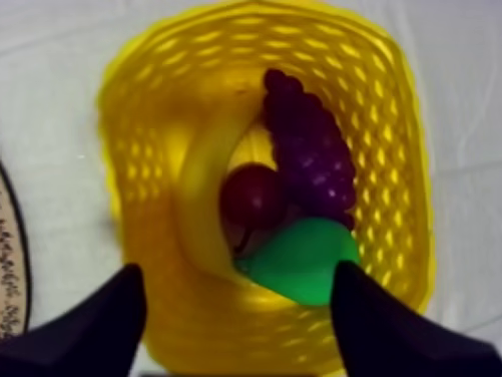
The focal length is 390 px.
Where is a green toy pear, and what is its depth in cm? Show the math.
Pixel: (302, 263)
Opposite edges: (275, 292), (327, 220)
Size in pixels = √((327 - 275)² + (292 - 220)²) = 89 px
Real size ≈ 6.0 cm
Distance = focal length × real size / size in pixels = 390 × 6.0 / 89 = 26.3 cm
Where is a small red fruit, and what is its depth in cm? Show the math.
Pixel: (252, 196)
Opposite edges: (223, 215), (286, 196)
Size in pixels = √((286 - 223)² + (215 - 196)²) = 66 px
Real size ≈ 4.5 cm
Distance = focal length × real size / size in pixels = 390 × 4.5 / 66 = 26.6 cm
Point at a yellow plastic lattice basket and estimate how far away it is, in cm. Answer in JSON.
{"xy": [395, 130], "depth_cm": 23.3}
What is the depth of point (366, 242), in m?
0.280
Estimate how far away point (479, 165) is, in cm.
31.6
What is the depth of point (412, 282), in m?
0.232
